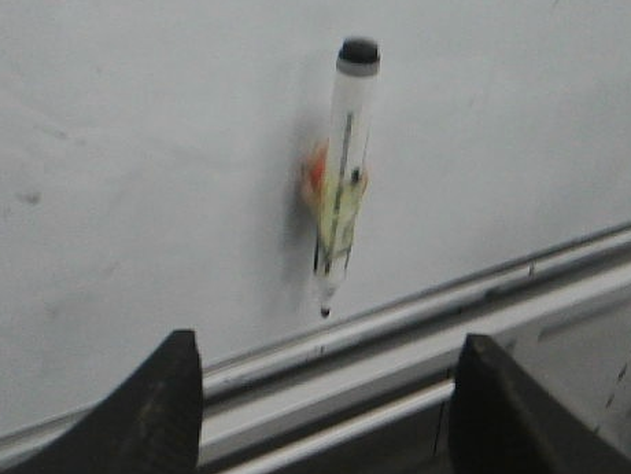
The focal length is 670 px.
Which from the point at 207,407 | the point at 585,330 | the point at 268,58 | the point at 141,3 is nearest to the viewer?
the point at 141,3

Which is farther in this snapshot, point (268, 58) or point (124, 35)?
point (268, 58)

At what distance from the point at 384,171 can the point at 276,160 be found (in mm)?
54

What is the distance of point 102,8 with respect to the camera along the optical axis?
0.666ft

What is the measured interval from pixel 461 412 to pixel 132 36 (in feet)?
0.521

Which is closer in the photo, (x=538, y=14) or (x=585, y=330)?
(x=538, y=14)

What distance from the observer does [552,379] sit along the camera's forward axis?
1.698 ft

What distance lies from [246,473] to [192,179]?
0.216 m

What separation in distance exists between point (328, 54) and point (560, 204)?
18.3 centimetres

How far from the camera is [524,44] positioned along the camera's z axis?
0.283 metres

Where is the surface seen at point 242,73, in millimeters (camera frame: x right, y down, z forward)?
(-26, -58, 235)

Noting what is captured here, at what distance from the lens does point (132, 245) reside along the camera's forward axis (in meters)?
0.262

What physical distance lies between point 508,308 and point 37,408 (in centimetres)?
27.1

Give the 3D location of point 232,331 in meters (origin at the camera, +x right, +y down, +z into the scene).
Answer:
(-0.038, 0.043, 0.318)

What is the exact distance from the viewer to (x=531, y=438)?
8.3 cm

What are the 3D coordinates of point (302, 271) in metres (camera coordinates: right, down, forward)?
(-0.006, 0.016, 0.313)

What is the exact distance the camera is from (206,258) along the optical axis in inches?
11.13

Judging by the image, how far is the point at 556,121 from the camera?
323mm

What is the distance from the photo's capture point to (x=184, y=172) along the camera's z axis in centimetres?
25.1

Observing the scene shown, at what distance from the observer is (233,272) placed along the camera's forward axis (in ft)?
0.966

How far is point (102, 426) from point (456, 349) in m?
0.343

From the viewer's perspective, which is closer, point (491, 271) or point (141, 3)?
point (141, 3)

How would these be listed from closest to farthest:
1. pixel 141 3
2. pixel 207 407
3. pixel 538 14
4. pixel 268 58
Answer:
1. pixel 141 3
2. pixel 268 58
3. pixel 538 14
4. pixel 207 407
